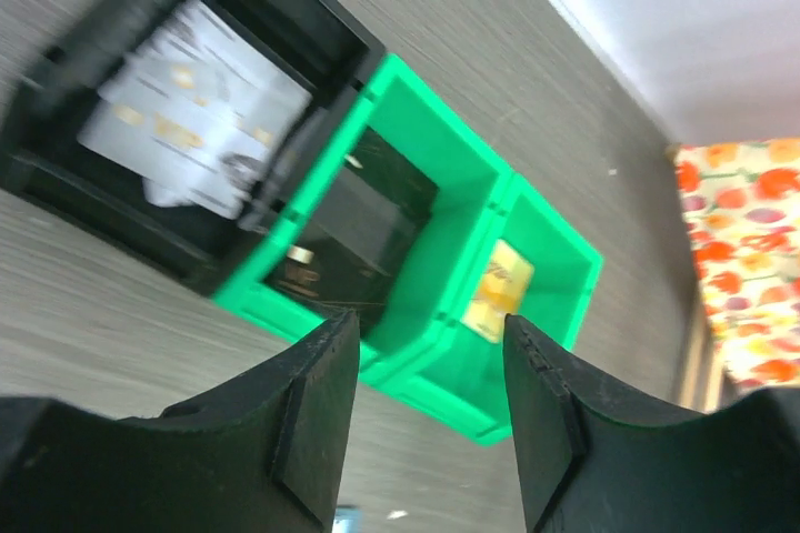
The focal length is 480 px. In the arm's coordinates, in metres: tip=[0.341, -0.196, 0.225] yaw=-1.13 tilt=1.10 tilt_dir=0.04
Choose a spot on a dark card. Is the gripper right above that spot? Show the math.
Dark card: at (351, 232)
Where the gripper would land: (256, 320)
Gap right in the image ≈ 0.070 m
Gap up in the image ≈ 0.062 m
Image right, in the arm's axes = (cos(yaw), sin(yaw)) = (cos(-1.13), sin(-1.13)) = (0.427, -0.904)
Image up, in the arm's axes = (-sin(yaw), cos(yaw)) = (0.904, 0.427)
Move = gap right × image right + gap up × image up = 0.070 × (0.427, -0.904) + 0.062 × (0.904, 0.427) = (0.086, -0.037) m
Goal = tip + move = (0.341, -0.196) + (0.086, -0.037) = (0.427, -0.233) m
Distance to move = √(0.086² + (-0.037)²) = 0.094 m
Lined up (within 0.02 m)? 0.094 ≥ 0.02, so no
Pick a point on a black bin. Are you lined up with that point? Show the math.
Black bin: at (33, 168)
Where the gripper would land: (256, 320)
Gap right in the image ≈ -0.106 m
Gap up in the image ≈ 0.072 m
Image right, in the arm's axes = (cos(yaw), sin(yaw)) = (cos(-1.13), sin(-1.13)) = (0.427, -0.904)
Image up, in the arm's axes = (-sin(yaw), cos(yaw)) = (0.904, 0.427)
Move = gap right × image right + gap up × image up = -0.106 × (0.427, -0.904) + 0.072 × (0.904, 0.427) = (0.020, 0.127) m
Goal = tip + move = (0.341, -0.196) + (0.020, 0.127) = (0.361, -0.069) m
Distance to move = √(0.020² + 0.127²) = 0.129 m
Lined up (within 0.02 m)? 0.129 ≥ 0.02, so no
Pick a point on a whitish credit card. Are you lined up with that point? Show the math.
Whitish credit card: at (195, 107)
Where the gripper would land: (256, 320)
Gap right in the image ≈ -0.034 m
Gap up in the image ≈ 0.129 m
Image right, in the arm's axes = (cos(yaw), sin(yaw)) = (cos(-1.13), sin(-1.13)) = (0.427, -0.904)
Image up, in the arm's axes = (-sin(yaw), cos(yaw)) = (0.904, 0.427)
Move = gap right × image right + gap up × image up = -0.034 × (0.427, -0.904) + 0.129 × (0.904, 0.427) = (0.102, 0.086) m
Goal = tip + move = (0.341, -0.196) + (0.102, 0.086) = (0.443, -0.110) m
Distance to move = √(0.102² + 0.086²) = 0.133 m
Lined up (within 0.02 m)? 0.133 ≥ 0.02, so no
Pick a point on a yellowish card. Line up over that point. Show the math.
Yellowish card: at (498, 291)
Where the gripper would land: (256, 320)
Gap right in the image ≈ 0.213 m
Gap up in the image ≈ 0.023 m
Image right, in the arm's axes = (cos(yaw), sin(yaw)) = (cos(-1.13), sin(-1.13)) = (0.427, -0.904)
Image up, in the arm's axes = (-sin(yaw), cos(yaw)) = (0.904, 0.427)
Move = gap right × image right + gap up × image up = 0.213 × (0.427, -0.904) + 0.023 × (0.904, 0.427) = (0.112, -0.183) m
Goal = tip + move = (0.341, -0.196) + (0.112, -0.183) = (0.453, -0.379) m
Distance to move = √(0.112² + (-0.183)²) = 0.215 m
Lined up to begin with (within 0.02 m)? 0.215 ≥ 0.02, so no
